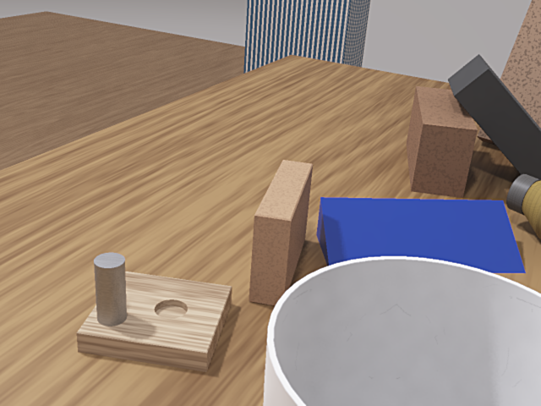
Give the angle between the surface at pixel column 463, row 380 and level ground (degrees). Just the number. 87
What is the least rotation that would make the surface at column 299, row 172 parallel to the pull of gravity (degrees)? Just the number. 90
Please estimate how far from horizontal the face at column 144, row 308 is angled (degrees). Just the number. 0
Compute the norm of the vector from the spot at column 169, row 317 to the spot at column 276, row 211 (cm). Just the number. 8.5
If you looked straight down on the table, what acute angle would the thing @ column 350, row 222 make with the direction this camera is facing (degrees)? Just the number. 82
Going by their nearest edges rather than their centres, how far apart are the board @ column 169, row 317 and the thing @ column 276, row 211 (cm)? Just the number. 1.1
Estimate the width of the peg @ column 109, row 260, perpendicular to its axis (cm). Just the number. 1.6
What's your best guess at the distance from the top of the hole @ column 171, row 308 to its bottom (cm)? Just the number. 0.4
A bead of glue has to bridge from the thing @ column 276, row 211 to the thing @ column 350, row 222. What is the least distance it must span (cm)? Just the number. 1.0
